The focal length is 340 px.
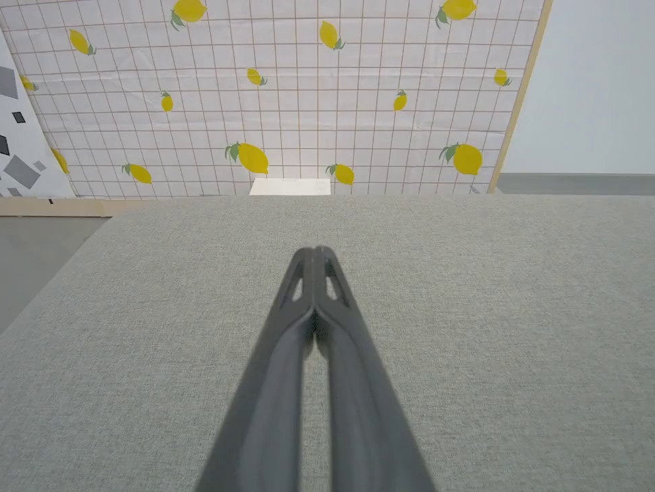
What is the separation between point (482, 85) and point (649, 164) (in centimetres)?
75.7

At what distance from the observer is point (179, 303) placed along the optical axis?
0.271 metres

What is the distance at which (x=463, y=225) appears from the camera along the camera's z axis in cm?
37.2

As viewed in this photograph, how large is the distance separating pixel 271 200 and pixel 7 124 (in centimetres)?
88.4

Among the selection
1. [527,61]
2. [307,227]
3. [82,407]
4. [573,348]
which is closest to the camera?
[82,407]

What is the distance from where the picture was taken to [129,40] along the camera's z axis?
68.6 centimetres

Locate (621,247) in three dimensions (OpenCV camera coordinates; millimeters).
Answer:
(294, 2, 351)

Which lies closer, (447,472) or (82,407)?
(447,472)

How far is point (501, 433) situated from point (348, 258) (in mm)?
173

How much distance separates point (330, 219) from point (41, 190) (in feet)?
3.271

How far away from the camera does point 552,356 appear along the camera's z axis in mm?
242

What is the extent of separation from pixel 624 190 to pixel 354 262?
1264mm

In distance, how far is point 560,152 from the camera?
1.065 m

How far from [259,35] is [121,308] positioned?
66.3 cm

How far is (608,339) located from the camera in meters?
0.255

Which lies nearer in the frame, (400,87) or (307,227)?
(307,227)

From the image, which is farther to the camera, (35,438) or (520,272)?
(520,272)

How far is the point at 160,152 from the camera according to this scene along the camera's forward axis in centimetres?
84.4

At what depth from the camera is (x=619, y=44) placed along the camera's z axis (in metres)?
0.885

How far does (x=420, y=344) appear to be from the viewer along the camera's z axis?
0.246 m

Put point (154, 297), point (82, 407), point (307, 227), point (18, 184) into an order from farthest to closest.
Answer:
point (18, 184) > point (307, 227) > point (154, 297) > point (82, 407)

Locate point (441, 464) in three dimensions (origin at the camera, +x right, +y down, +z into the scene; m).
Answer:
(0.060, 0.116, 0.185)

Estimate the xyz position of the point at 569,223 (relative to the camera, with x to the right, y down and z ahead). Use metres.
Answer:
(0.265, -0.026, 0.385)
